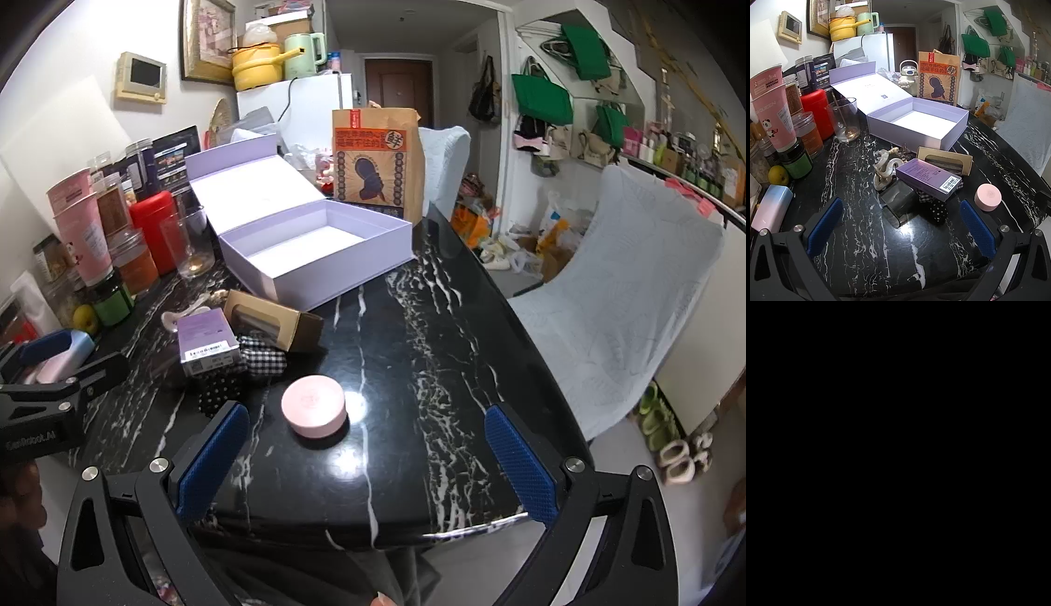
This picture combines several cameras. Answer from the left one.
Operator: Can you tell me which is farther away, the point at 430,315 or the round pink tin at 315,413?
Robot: The point at 430,315
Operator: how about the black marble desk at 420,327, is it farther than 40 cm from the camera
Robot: No
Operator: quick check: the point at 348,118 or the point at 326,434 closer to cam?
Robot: The point at 326,434
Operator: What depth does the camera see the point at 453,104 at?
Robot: 250.0 cm
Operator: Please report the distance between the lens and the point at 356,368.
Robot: 26.1 cm
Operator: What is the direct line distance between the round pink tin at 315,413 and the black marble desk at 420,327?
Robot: 15.2 cm
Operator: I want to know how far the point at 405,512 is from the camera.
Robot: 15.6 cm
